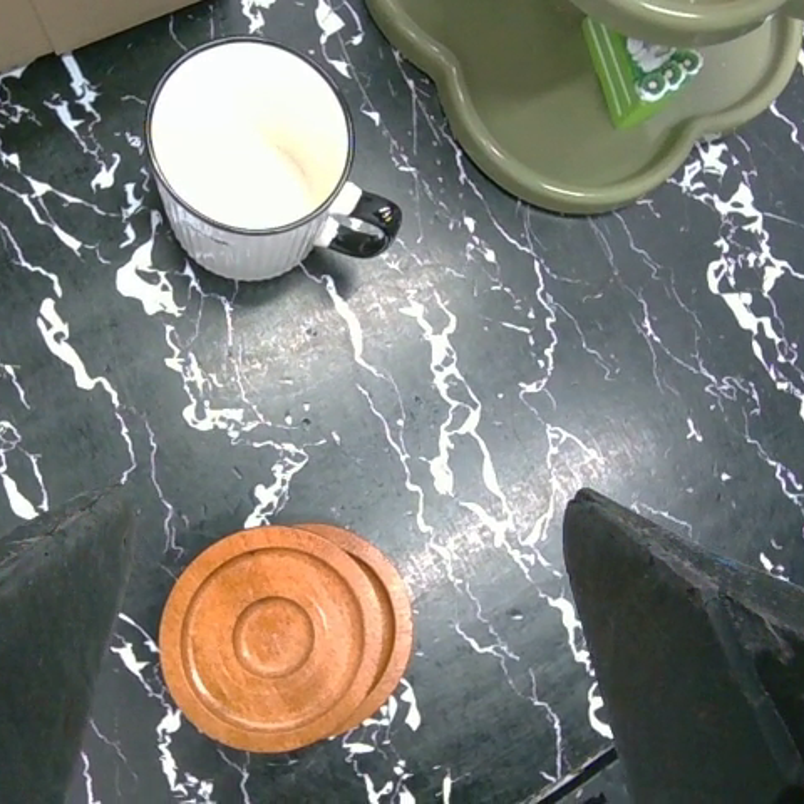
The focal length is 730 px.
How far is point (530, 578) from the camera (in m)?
0.415
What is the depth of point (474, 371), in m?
0.418
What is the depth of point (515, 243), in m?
0.428
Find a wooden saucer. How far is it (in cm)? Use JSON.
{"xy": [273, 620], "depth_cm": 36.0}
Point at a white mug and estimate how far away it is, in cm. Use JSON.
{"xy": [248, 113], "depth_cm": 31.1}
